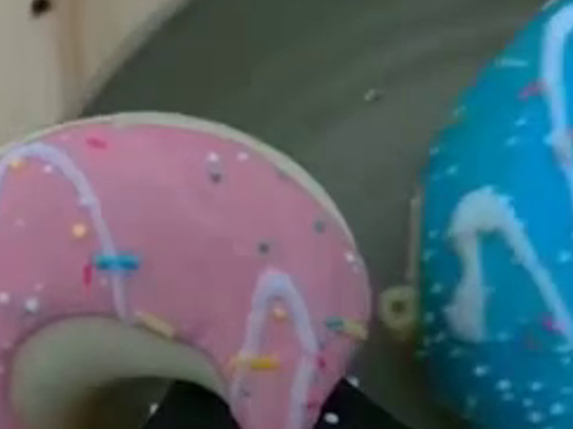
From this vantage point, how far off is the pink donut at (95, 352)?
Close to 3.4 inches.
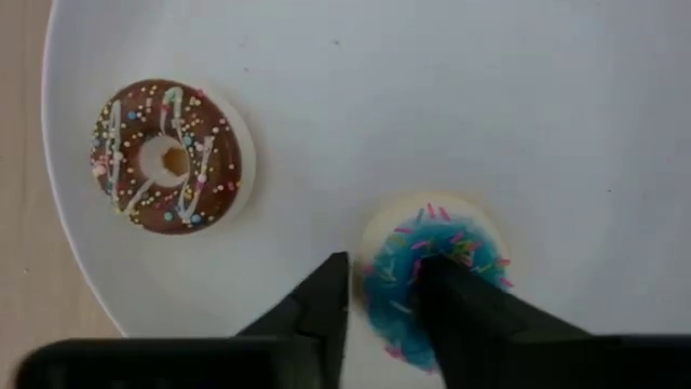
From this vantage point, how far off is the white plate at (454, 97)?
Close to 4.1 inches.
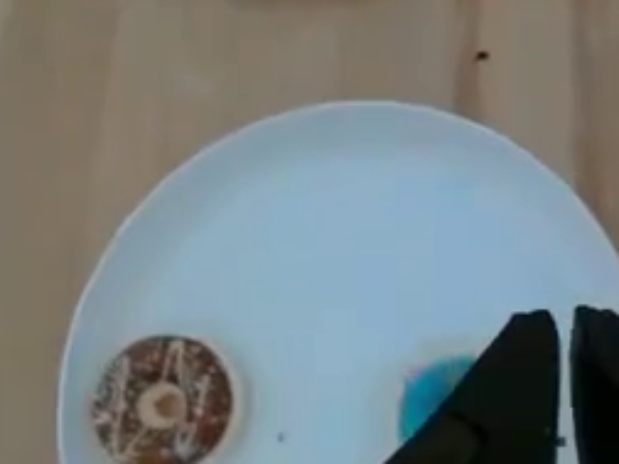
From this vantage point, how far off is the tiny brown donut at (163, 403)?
Close to 11.3 inches.
